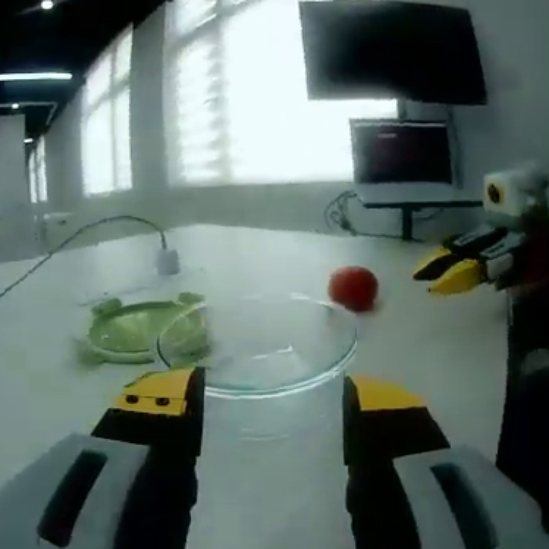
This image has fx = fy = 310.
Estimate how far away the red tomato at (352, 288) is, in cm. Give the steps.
Actual span ≈ 6.7 cm
Edge pixels: (329, 282), (376, 294)
Span in the image = √((376 − 329)² + (294 − 282)²) = 49 px
Depth = focal length × actual span / span in the image = 310 × 6.7 / 49 = 42.4 cm
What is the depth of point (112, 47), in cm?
289.0
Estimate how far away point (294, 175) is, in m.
1.616
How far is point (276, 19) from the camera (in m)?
1.491
